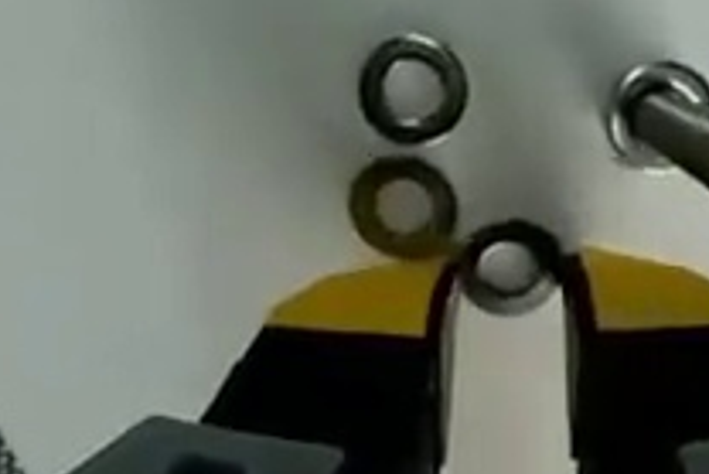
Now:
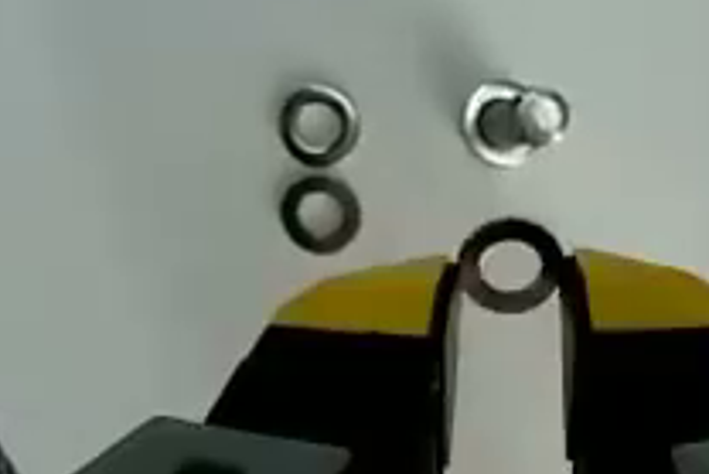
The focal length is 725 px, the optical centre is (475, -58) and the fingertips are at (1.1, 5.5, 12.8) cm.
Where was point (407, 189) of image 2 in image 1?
[511, 178]
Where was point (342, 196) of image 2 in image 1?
[433, 184]
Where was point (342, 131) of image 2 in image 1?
[443, 100]
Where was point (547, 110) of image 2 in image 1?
[691, 96]
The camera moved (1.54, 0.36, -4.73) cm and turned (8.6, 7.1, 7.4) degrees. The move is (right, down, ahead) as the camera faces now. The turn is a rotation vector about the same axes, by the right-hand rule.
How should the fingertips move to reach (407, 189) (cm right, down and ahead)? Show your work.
In image 1: (511, 178)
Lens distortion: small
Corrected for the turn = (511, 178) rotated by (-8.6, -7.1, -7.4) degrees = (460, 304)
Disparity in y = 304 - 189 = 115 px
Pixels from centre = 304 - (-58) = 362 px
Depth = (focal length * move down - pixels from centre * move ahead) / disparity = (725 * 0.36 - 362 * (-4.73)) / 115 = (261 - (-1712.26)) / 115 = 1973.26 / 115 = 17.2 cm
Right of the camera ~ -1.7 cm
Down from the camera ~ 6.1 cm
From the fingertips = (right, down, depth) - fingertips = (-1.7, 6.1, 17.2) - (1.1, 5.5, 12.8) = (-2.8, 0.6, 4.4) cm
Between the fingers? no
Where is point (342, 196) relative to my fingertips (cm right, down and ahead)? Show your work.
In image 1: (433, 184)
Lens distortion: large, but it mostly cancels out here
Corrected for the turn = (433, 184) rotated by (-8.6, -7.1, -7.4) degrees = (378, 326)
Disparity in y = 326 - 196 = 130 px
Pixels from centre = 326 - (-58) = 384 px
Depth = (focal length * move down - pixels from centre * move ahead) / disparity = (725 * 0.36 - 384 * (-4.73)) / 130 = (261 - (-1816.32)) / 130 = 2077.32 / 130 = 16.0 cm
Right of the camera ~ -3.1 cm
Down from the camera ~ 5.9 cm
From the fingertips = (right, down, depth) - fingertips = (-3.1, 5.9, 16.0) - (1.1, 5.5, 12.8) = (-4.2, 0.4, 3.2) cm
Between the fingers? no
